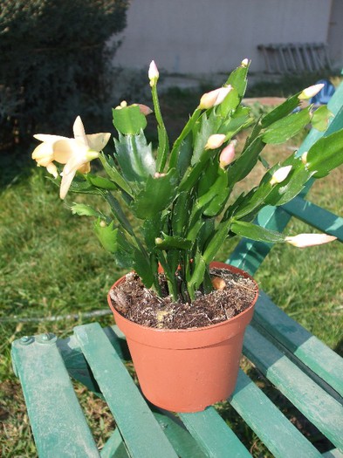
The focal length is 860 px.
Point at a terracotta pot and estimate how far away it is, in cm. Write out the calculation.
Position in the image: (188, 358)
Opposite edges: (135, 369), (242, 346)
Size in pixels = √((242 - 135)² + (369 - 346)²) = 109 px
True size ≈ 9.0 cm
Depth = focal length · true size / size in pixels = 860 · 9.0 / 109 = 71.0 cm
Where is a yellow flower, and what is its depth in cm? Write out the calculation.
Position in the image: (69, 153)
Opposite edges: (38, 165), (110, 133)
Size in pixels = √((110 - 38)² + (165 - 133)²) = 79 px
True size ≈ 5.8 cm
Depth = focal length · true size / size in pixels = 860 · 5.8 / 79 = 63.1 cm
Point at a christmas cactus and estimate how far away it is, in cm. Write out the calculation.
Position in the image: (189, 180)
Opposite edges: (72, 208), (341, 146)
Size in pixels = √((341 - 72)² + (208 - 146)²) = 276 px
True size ≈ 22.1 cm
Depth = focal length · true size / size in pixels = 860 · 22.1 / 276 = 68.9 cm
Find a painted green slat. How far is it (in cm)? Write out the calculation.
Position in the image: (51, 401)
Opposite edges: (29, 340), (73, 457)
Size in pixels = √((73 - 29)² + (457 - 340)²) = 125 px
True size ≈ 10.5 cm
Depth = focal length · true size / size in pixels = 860 · 10.5 / 125 = 72.2 cm
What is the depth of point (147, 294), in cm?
73.6
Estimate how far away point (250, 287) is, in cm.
74.5
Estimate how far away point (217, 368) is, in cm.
71.5
